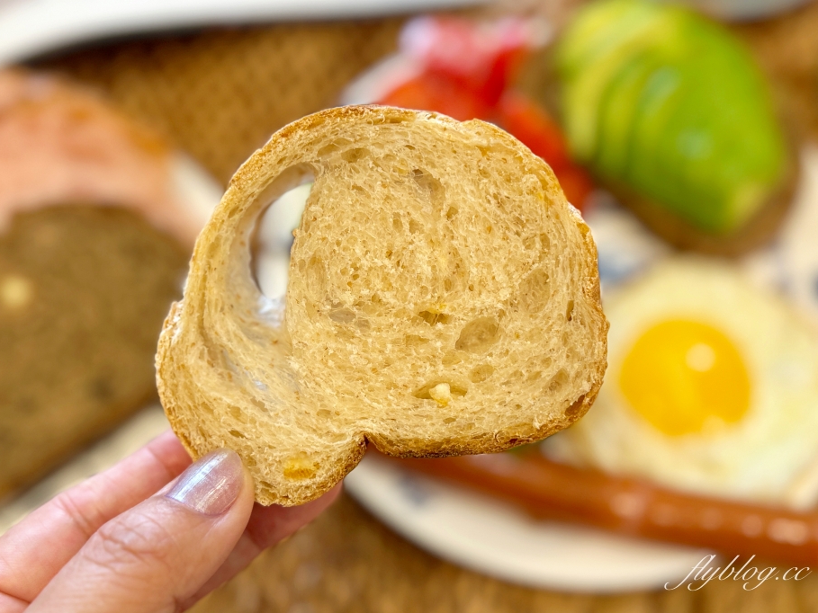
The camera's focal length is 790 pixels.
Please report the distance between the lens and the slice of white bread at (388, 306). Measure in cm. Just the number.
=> 16.3
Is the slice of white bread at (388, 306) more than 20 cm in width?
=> No
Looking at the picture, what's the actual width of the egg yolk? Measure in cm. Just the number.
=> 4.4
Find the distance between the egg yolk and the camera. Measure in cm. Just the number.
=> 26.2
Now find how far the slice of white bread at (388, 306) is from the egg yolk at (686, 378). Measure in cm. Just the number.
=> 14.2
